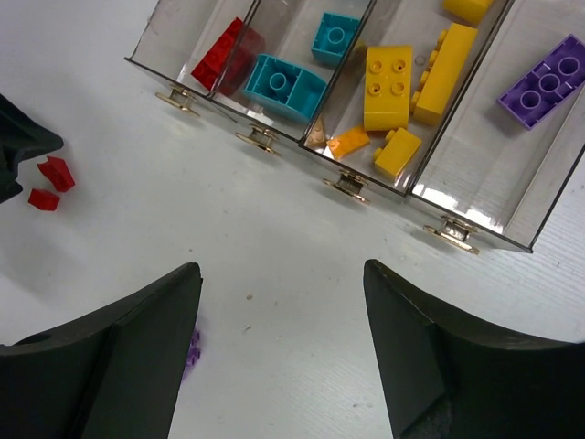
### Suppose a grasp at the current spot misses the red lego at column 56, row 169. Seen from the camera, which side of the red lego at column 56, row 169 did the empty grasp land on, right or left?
right

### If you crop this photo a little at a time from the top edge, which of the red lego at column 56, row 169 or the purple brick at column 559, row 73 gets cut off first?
the purple brick

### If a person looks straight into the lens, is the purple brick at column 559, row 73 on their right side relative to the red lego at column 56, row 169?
no

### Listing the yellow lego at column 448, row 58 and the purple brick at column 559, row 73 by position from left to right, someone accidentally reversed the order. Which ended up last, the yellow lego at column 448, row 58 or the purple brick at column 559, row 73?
the yellow lego

